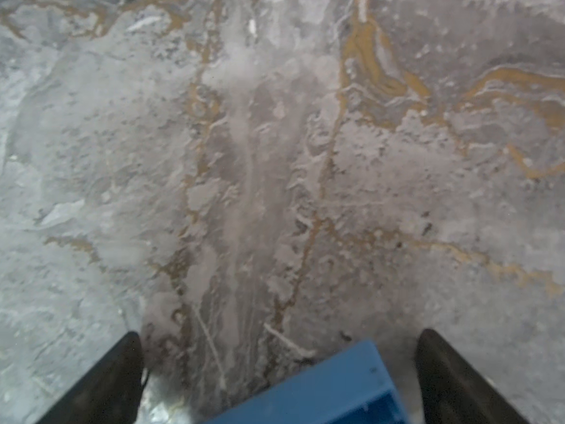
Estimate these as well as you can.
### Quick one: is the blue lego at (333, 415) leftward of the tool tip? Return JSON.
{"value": false}

